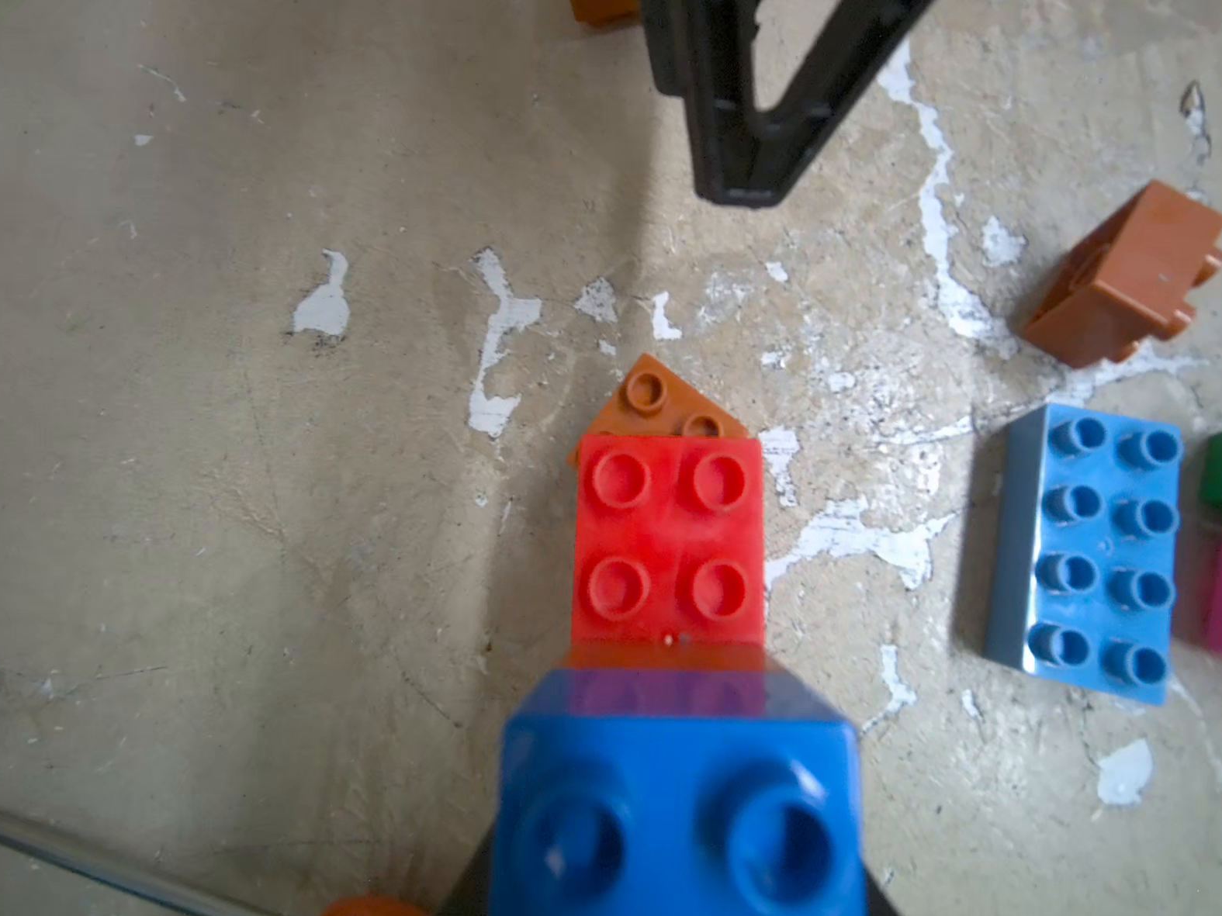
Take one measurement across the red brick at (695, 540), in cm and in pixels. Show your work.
True size: about 3.0 cm
Edge pixels: (576, 538), (763, 542)
Size in pixels = sqrt((763 - 576)^2 + (542 - 538)^2) = 187 px
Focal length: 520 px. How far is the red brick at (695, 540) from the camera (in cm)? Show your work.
Depth = focal length * true size / size in pixels = 520 * 3.0 / 187 = 8.3 cm
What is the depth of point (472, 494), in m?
0.165
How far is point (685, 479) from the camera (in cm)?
8.7
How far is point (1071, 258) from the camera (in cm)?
15.7
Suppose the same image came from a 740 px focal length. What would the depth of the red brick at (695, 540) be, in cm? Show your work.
Depth = focal length * true size / size in pixels = 740 * 3.0 / 187 = 11.9 cm
